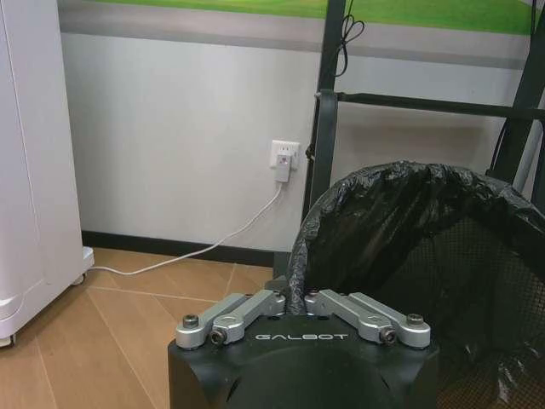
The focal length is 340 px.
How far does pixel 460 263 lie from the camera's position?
0.867 ft

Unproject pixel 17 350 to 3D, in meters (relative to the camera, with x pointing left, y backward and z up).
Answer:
(0.563, -0.731, -0.312)

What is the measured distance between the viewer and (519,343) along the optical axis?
0.24 m

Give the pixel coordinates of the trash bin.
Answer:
[426,247]

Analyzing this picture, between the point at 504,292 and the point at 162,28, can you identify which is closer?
the point at 504,292

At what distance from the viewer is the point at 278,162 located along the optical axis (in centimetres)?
103.7

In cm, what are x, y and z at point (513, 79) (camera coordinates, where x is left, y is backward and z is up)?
(-68.2, -94.3, 36.7)

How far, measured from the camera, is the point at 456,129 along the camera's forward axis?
39.08 inches

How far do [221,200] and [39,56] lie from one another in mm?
606

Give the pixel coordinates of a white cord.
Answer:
(204, 250)

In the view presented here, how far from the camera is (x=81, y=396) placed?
25.33 inches

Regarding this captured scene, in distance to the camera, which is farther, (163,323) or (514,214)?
(163,323)

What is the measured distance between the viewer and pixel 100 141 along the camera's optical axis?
1.08m

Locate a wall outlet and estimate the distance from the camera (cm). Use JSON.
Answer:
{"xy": [277, 150], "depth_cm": 104.8}

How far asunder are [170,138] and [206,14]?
377 mm

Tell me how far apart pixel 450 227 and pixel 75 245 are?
92.3 centimetres

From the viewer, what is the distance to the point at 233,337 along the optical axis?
0.13 metres

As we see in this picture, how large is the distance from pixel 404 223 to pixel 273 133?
0.82 metres

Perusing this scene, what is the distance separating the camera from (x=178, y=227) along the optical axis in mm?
1167

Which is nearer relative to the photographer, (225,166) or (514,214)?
(514,214)
